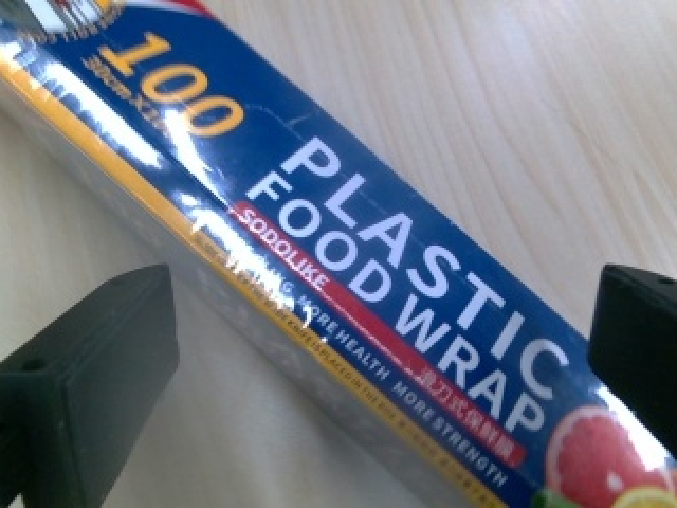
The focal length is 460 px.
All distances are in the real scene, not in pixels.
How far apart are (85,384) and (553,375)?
0.092m

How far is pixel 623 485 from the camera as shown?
10.0 centimetres

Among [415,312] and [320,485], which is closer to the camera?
[415,312]

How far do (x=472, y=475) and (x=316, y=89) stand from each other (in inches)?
5.65

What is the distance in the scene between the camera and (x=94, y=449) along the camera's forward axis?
2.54 inches

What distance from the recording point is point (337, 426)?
146 mm

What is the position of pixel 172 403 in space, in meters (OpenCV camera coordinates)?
(-0.050, 0.045, 0.139)

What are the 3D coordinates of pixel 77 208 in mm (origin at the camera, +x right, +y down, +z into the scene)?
(-85, -15, 150)

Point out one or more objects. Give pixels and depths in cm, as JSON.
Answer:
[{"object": "box", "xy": [371, 286], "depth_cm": 10.4}]

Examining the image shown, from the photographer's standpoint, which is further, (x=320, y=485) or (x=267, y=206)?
(x=320, y=485)

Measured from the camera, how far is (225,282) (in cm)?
10.3

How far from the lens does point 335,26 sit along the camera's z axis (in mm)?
191

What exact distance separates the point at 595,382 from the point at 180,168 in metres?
0.100

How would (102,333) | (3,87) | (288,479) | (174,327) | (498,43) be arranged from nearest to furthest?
1. (102,333)
2. (174,327)
3. (3,87)
4. (288,479)
5. (498,43)

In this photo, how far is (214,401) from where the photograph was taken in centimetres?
14.1

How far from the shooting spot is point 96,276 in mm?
145

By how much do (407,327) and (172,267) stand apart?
3.22 inches

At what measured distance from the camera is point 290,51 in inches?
7.20
